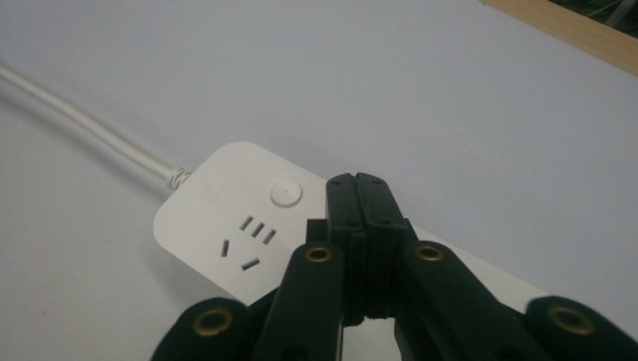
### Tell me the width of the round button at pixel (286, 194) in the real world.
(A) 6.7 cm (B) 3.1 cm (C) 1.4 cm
C

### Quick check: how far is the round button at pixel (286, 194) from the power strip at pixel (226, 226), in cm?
3.1 cm

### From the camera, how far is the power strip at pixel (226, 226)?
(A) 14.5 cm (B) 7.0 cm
A

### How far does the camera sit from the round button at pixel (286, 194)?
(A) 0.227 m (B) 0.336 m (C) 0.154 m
C

